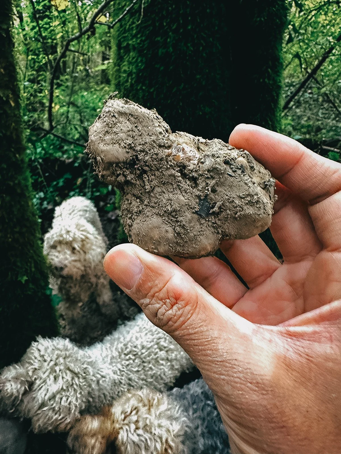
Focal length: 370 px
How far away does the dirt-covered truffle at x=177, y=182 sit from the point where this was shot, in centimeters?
16.4
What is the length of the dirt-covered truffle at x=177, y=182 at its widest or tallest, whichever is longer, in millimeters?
88
